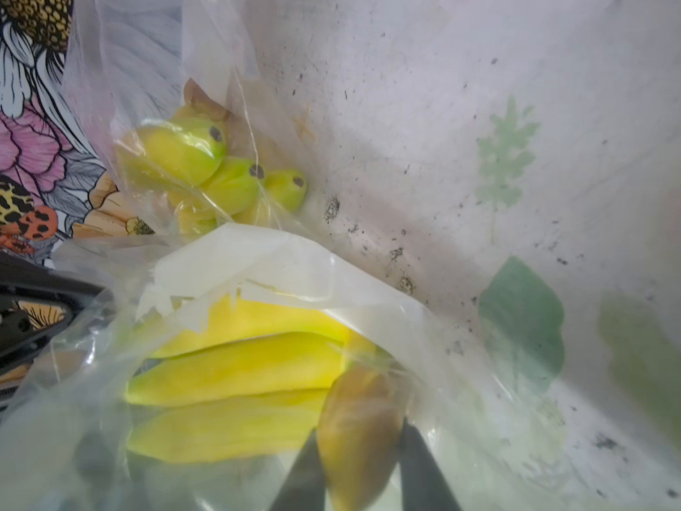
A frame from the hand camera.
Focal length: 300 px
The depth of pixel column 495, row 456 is 5 inches.
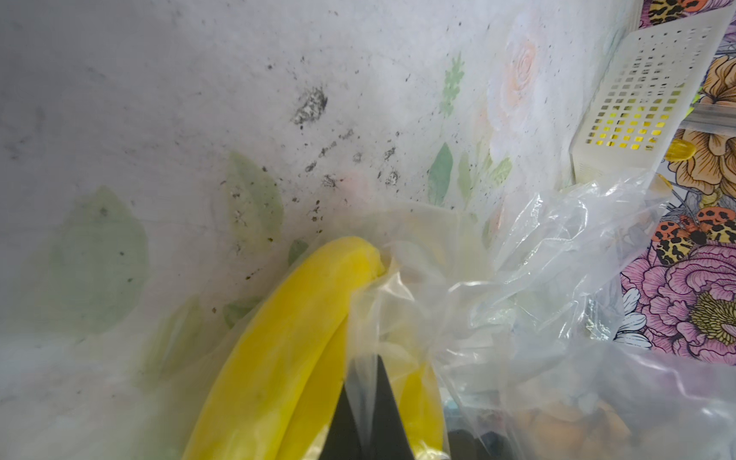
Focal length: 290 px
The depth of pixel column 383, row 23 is 5 inches.
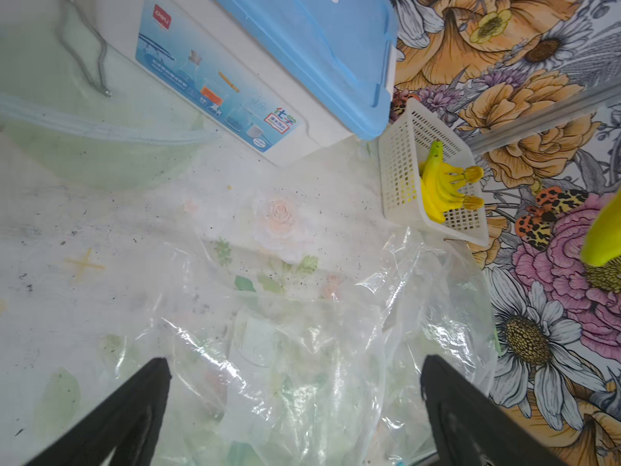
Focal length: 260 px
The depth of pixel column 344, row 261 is 19 inches.
